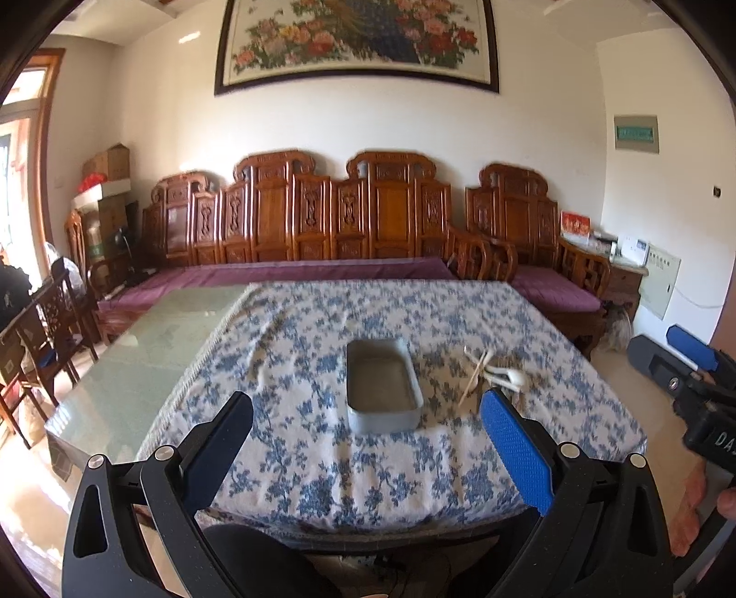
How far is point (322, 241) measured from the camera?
5.256ft

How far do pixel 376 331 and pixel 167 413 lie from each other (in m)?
0.530

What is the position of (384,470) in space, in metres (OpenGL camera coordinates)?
(0.024, -0.234, -0.373)

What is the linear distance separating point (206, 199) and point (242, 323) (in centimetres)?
128.1

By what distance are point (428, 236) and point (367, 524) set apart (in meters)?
1.536

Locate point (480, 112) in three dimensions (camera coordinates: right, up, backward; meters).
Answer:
(0.707, 1.264, -1.352)

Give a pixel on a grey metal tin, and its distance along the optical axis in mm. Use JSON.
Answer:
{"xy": [382, 384], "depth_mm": 546}

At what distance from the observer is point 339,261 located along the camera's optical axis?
159.3 centimetres

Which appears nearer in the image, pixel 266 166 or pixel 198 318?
pixel 198 318

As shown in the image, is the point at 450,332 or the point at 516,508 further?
the point at 450,332

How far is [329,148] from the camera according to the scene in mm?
1476

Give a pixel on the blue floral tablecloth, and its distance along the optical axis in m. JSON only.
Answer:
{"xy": [322, 350], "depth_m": 0.646}

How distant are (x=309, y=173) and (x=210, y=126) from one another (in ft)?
2.664

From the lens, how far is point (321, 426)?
0.447 meters

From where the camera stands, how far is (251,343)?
65.9 cm

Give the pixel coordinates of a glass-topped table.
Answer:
[152,341]

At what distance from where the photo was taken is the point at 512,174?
1484mm

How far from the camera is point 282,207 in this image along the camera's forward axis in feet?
5.069

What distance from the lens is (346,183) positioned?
152.3 cm

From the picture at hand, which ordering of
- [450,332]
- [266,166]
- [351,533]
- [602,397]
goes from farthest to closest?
[266,166] → [450,332] → [602,397] → [351,533]
